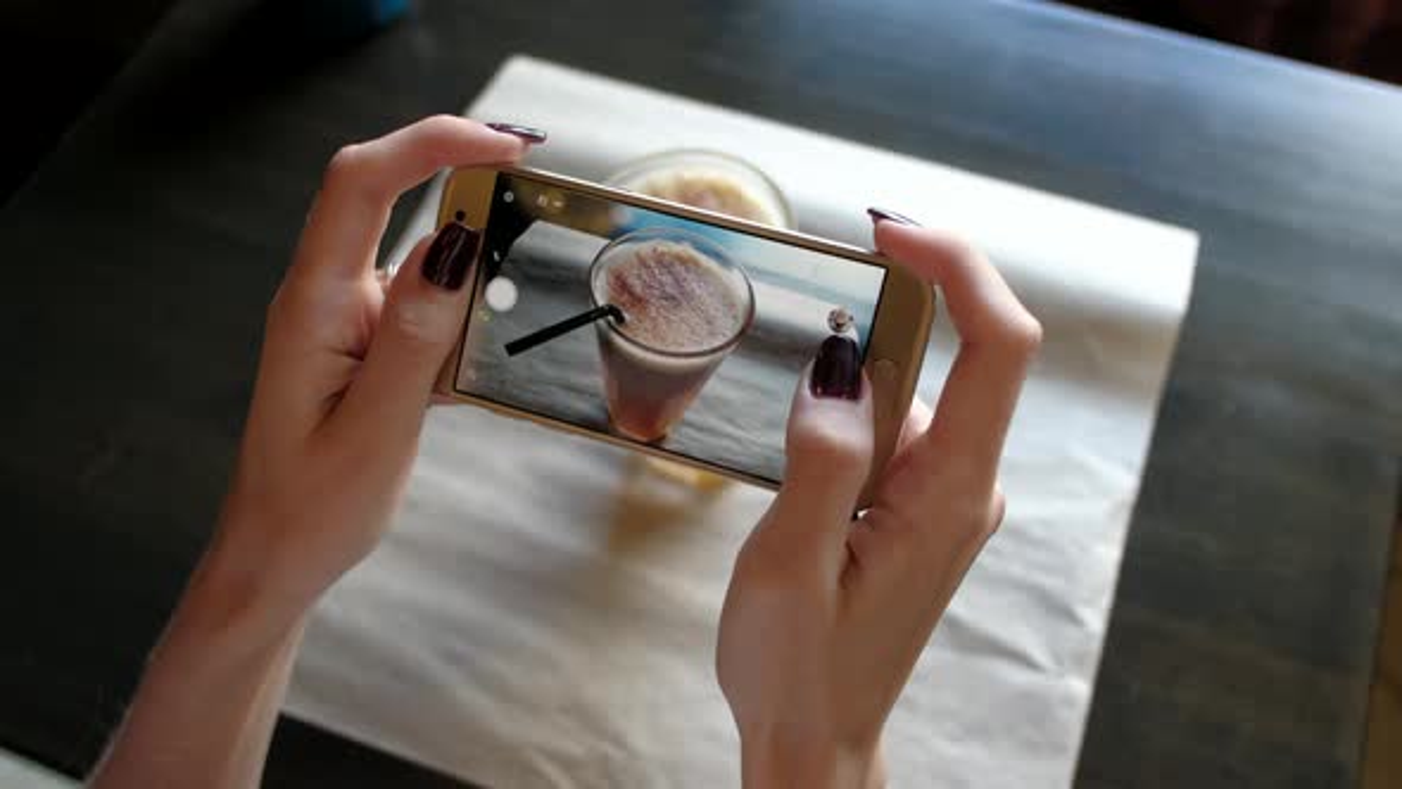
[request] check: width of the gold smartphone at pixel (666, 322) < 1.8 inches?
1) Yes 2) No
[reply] 2) No
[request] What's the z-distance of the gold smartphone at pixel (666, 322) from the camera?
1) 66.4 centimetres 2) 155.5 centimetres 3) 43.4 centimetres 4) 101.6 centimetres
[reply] 3) 43.4 centimetres
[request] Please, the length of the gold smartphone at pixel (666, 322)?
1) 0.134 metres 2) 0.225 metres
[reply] 1) 0.134 metres
